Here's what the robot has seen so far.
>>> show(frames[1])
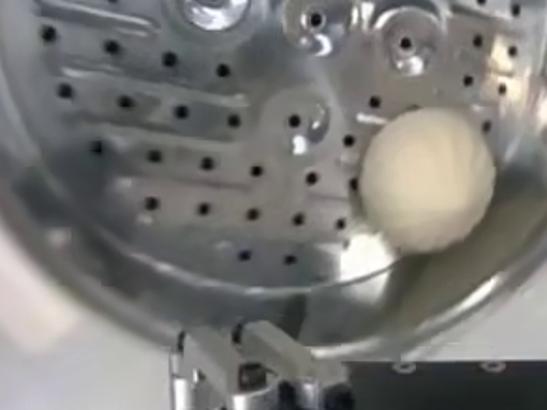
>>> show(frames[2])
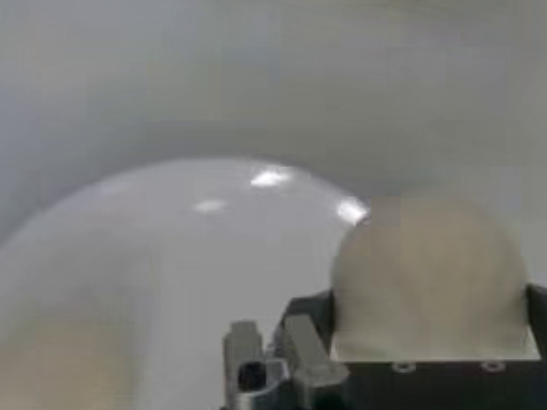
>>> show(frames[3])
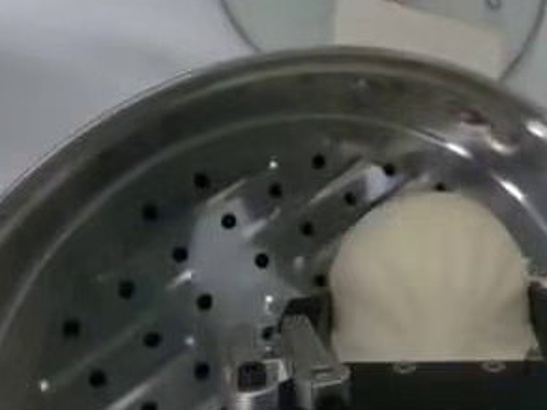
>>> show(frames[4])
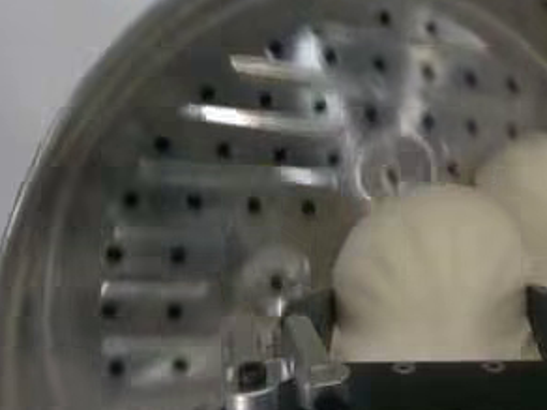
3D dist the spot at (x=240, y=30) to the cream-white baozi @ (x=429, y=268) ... 13.0 cm
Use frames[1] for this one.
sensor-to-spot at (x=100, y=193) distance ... 30.3 cm
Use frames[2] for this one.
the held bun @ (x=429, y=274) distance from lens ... 21.2 cm
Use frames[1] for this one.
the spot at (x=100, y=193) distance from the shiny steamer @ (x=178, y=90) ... 5.9 cm
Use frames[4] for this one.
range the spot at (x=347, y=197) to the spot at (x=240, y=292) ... 6.3 cm
